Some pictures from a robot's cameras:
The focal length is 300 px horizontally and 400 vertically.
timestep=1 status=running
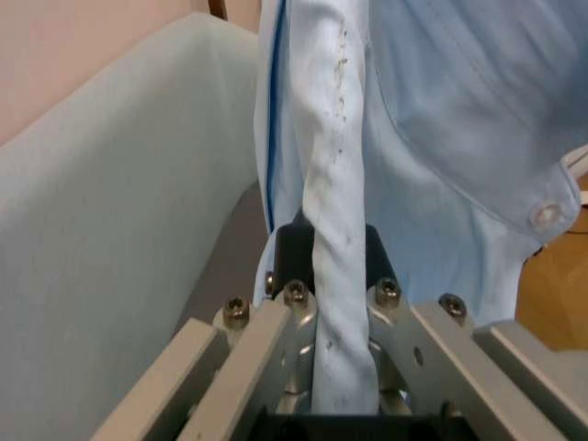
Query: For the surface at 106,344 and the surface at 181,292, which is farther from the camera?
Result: I think the surface at 181,292.
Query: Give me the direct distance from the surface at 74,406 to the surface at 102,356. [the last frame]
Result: Around 6.4 centimetres.
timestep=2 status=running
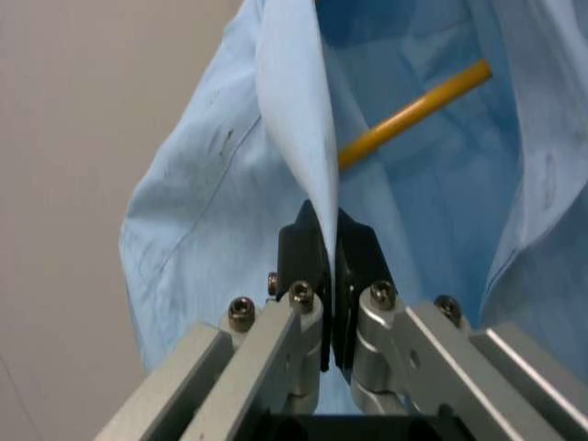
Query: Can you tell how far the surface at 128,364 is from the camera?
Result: That's 46.1 centimetres.
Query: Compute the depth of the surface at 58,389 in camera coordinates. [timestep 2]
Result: It's 41.4 centimetres away.
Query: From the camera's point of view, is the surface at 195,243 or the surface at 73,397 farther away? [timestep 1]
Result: That's the surface at 195,243.
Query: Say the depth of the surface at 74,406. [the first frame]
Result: 47.9 centimetres or so.
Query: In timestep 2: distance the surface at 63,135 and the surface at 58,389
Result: That's roughly 29.2 centimetres.
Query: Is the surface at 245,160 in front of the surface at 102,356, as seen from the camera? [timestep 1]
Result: no
